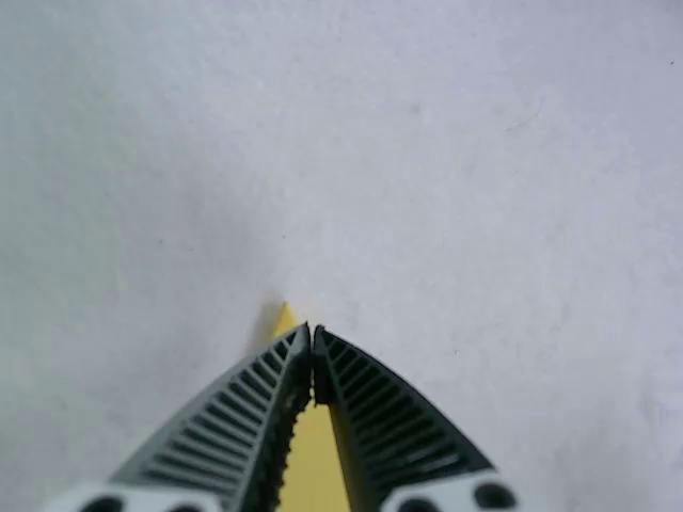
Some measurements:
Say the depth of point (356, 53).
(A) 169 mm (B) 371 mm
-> A
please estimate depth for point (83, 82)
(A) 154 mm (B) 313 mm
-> A
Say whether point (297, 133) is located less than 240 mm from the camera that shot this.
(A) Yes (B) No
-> A
